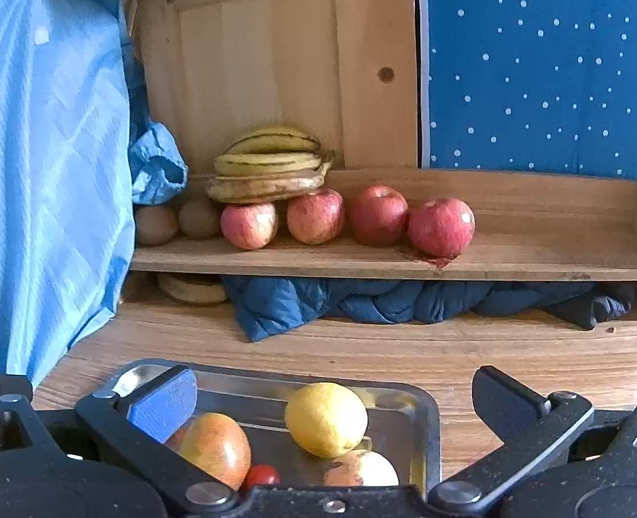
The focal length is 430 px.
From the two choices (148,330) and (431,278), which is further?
(148,330)

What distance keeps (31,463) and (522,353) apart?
16.53 inches

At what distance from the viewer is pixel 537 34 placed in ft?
1.226

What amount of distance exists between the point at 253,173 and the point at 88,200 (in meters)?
0.200

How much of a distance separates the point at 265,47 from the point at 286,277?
27.4 centimetres

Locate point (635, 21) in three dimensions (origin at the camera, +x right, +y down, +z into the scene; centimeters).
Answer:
(35.3, -27.2, 32.7)

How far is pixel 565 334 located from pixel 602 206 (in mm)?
180

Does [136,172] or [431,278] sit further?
[136,172]

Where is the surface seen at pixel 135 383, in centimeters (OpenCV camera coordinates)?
(-18.1, 12.1, 38.3)

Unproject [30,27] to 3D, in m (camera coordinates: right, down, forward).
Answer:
(-0.298, -0.238, 0.318)

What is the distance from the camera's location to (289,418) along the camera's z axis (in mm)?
304

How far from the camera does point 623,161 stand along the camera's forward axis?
1.392ft

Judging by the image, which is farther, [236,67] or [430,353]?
[236,67]

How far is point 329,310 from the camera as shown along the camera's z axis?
1.541 feet

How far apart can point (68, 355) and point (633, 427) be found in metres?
0.518

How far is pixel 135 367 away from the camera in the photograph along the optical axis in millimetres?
391

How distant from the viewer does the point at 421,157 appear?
1.611 ft

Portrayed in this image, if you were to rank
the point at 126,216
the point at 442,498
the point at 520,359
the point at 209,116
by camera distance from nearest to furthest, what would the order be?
the point at 442,498, the point at 520,359, the point at 126,216, the point at 209,116

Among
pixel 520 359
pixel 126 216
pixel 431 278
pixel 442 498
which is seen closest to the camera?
pixel 442 498

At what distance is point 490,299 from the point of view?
43.7cm

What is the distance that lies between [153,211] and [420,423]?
1.299ft

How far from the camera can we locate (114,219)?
1.503 ft

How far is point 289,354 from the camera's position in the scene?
42.4cm
